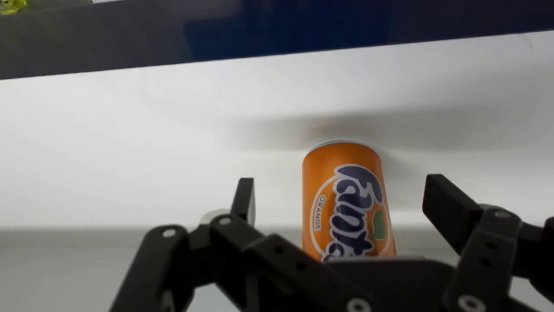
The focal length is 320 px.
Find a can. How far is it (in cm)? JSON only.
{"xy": [342, 195], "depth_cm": 19.1}
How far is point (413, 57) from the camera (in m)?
0.157
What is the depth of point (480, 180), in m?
0.248
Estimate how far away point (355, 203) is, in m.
0.187
